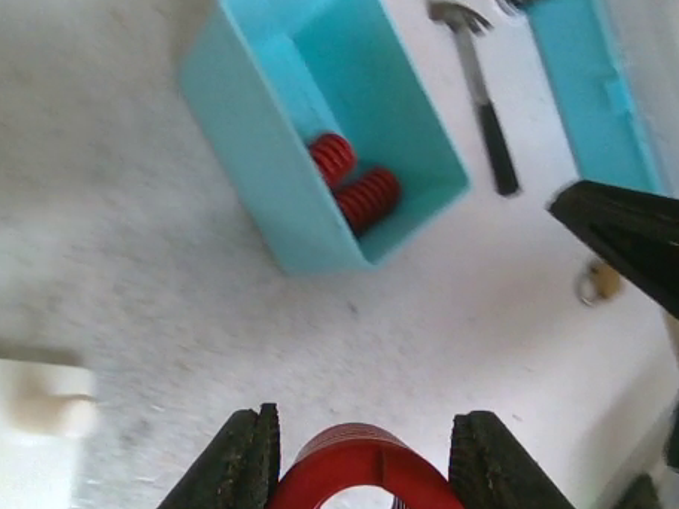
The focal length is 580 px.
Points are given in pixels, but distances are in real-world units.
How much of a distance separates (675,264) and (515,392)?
30.4cm

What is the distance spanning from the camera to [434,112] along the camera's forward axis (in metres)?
0.332

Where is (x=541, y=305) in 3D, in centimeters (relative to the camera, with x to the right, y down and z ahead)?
(17.3, 4.4, 49.0)

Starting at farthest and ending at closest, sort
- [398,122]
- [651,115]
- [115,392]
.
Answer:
[651,115], [398,122], [115,392]

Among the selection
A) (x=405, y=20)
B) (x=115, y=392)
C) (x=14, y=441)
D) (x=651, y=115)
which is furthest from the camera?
(x=651, y=115)

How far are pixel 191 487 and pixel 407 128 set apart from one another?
30.6 centimetres

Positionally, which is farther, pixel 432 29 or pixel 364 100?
pixel 432 29

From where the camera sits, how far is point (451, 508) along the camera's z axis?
0.085 metres

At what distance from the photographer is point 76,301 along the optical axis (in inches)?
10.20

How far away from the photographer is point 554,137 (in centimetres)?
56.4

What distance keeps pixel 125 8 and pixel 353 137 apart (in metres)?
0.151

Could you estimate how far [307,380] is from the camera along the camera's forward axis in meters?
0.325

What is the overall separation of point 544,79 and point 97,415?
51.3cm

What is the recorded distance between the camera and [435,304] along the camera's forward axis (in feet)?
1.326

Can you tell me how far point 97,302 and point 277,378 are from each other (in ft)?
0.329

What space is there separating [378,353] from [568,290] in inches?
9.70

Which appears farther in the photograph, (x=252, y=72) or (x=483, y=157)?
(x=483, y=157)

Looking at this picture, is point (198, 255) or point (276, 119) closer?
point (276, 119)

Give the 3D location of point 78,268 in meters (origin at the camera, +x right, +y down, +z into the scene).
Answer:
(-0.116, 0.006, 0.262)

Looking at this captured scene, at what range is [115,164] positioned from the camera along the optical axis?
0.926ft

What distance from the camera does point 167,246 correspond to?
0.290 meters

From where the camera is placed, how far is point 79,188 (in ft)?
0.884

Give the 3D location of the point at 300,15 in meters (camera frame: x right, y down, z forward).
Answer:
(-0.023, -0.140, 0.339)
